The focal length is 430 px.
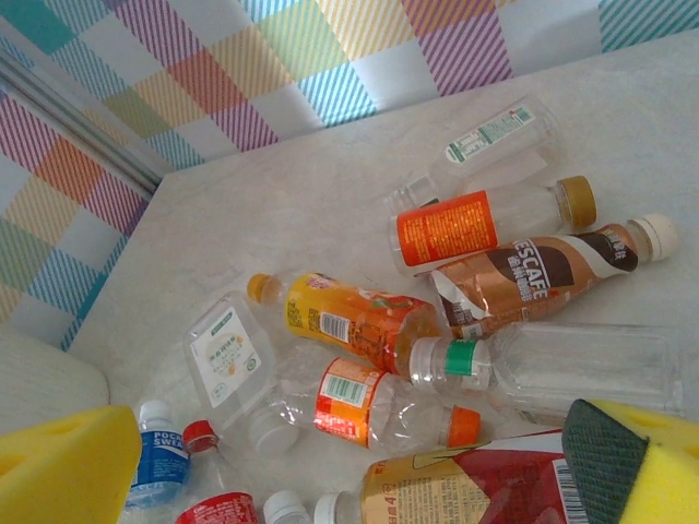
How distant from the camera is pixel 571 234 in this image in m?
0.33

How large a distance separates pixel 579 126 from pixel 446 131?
139 mm

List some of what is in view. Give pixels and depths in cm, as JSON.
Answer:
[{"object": "orange-label bottle", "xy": [464, 227], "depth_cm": 33.7}, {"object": "crushed orange bottle", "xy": [350, 317], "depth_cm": 34.1}, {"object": "brown coffee bottle", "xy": [524, 278], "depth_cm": 29.1}, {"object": "red-label container", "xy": [470, 486], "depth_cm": 23.4}]

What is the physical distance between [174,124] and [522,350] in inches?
25.63

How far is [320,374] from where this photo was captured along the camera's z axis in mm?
316

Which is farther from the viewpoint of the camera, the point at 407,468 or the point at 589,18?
the point at 589,18

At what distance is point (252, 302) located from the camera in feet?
1.45

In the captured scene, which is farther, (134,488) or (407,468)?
(134,488)

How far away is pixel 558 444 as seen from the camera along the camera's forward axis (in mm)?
227

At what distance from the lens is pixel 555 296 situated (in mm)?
292

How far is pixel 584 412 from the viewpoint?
85 mm

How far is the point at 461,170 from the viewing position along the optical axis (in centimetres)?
37.5

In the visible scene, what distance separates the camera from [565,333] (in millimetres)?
260

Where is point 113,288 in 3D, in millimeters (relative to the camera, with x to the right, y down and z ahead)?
(-375, 41, 692)

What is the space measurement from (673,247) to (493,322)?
0.427ft

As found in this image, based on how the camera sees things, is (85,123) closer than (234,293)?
No

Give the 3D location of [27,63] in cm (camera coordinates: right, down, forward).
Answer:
(-49.4, -31.2, 66.4)

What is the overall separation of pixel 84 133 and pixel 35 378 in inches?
18.69
